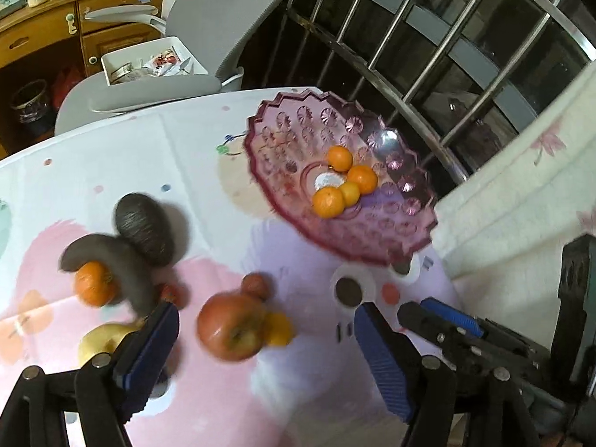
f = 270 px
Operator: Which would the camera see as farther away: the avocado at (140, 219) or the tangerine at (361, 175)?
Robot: the tangerine
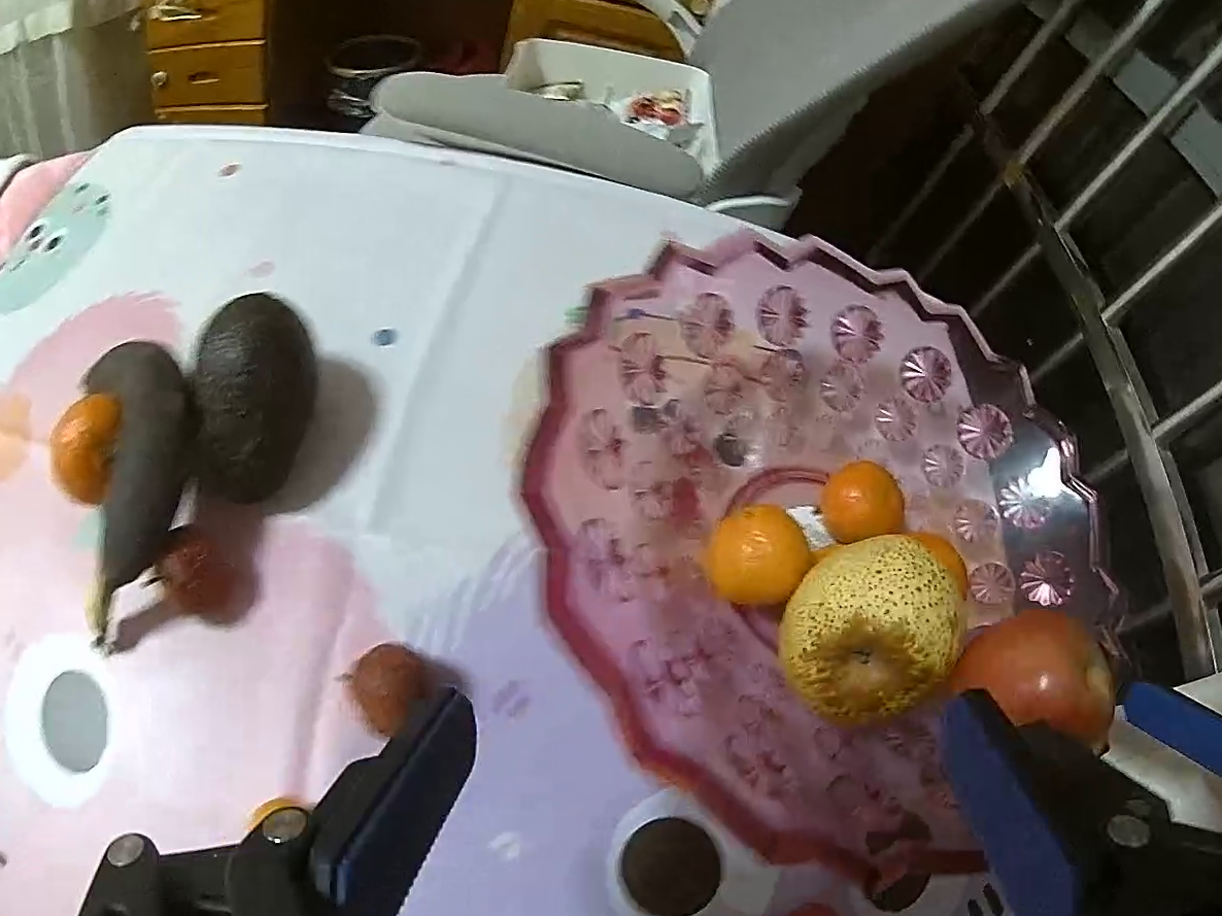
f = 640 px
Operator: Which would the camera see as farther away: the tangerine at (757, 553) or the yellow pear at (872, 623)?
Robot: the tangerine
